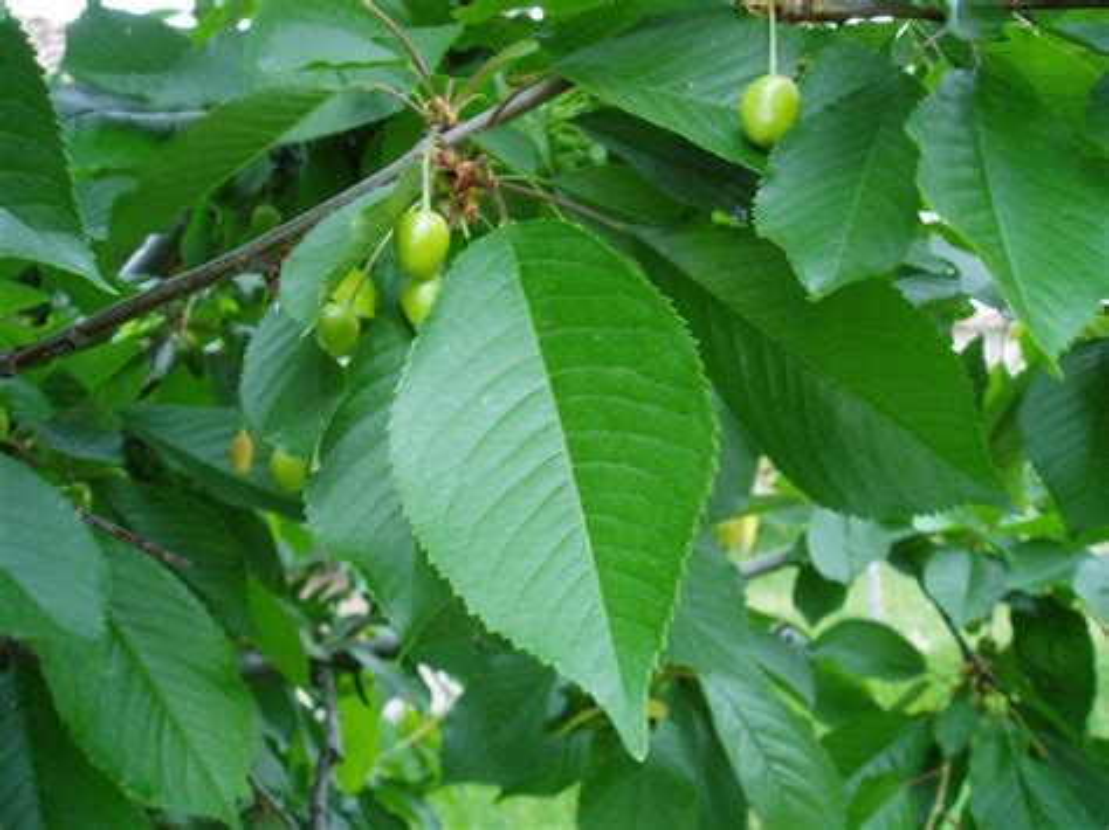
Could you tell me the width of the twig at [565, 204]?
0.2 centimeters
The green leaf at [574, 443]: how long?
A) 18.7 centimeters
B) 13.3 centimeters
C) 6.7 centimeters
D) 9.4 centimeters
D) 9.4 centimeters
Give me the width of the green leaf at [574, 443], please.
A) 2.9 centimeters
B) 10.7 centimeters
C) 5.5 centimeters
D) 20.5 centimeters
C) 5.5 centimeters
How far is the brown branch at [134, 541] from me, looking through this camera?
A) 96.8 centimeters
B) 51.7 centimeters
B) 51.7 centimeters
To pick up the unripe green cherry at [768, 108], how wide is it across?
1.1 centimeters
What is the true 3D distance from the unripe green cherry at [768, 108] to the green leaf at [574, 443]?
A) 4.0 centimeters
B) 16.9 centimeters
C) 1.9 centimeters
D) 8.2 centimeters
D) 8.2 centimeters
